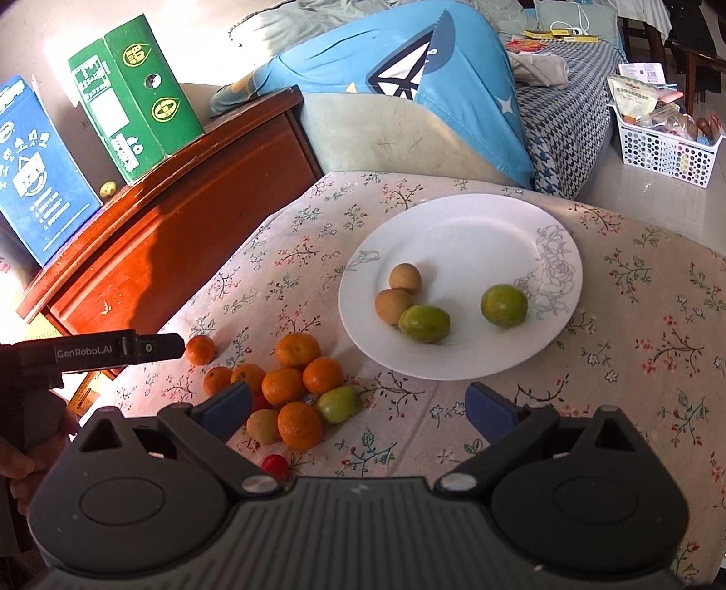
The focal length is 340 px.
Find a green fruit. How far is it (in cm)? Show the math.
Location: (422, 322)
Endpoints: (399, 320), (449, 327)
Size in pixels = √((449 - 399)² + (327 - 320)²) = 50 px
True size ≈ 3.6 cm
Distance from the camera = focal length × true size / size in pixels = 340 × 3.6 / 50 = 24.5 cm
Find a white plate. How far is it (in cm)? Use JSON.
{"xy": [467, 244], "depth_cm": 29.0}
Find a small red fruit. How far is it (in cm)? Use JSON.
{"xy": [276, 465], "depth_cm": 20.1}
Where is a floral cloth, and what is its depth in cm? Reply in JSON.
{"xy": [641, 345], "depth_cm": 17.1}
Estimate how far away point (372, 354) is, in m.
0.238
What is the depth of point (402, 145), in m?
0.387
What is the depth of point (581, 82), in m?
0.532
